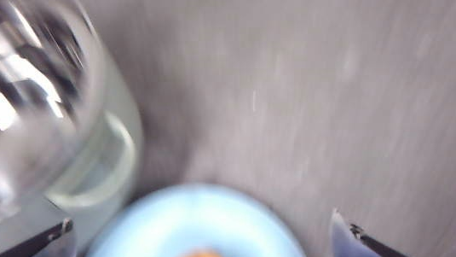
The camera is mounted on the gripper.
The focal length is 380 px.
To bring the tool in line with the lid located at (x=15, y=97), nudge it left.
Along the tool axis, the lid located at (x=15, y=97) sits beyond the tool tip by 0.282 m.
